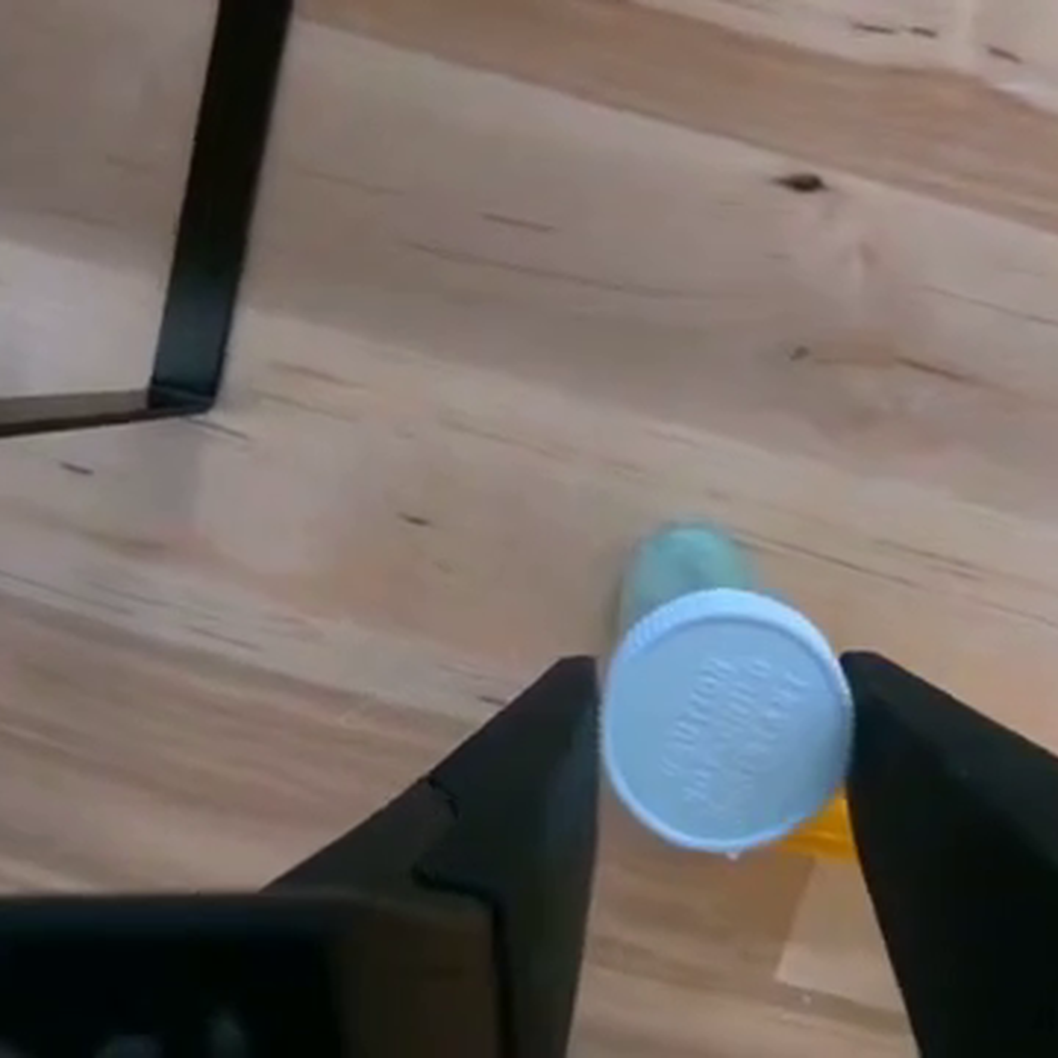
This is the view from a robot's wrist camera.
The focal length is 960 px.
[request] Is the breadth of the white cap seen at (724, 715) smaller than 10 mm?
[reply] No
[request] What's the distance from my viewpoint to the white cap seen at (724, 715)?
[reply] It's 4 in away.
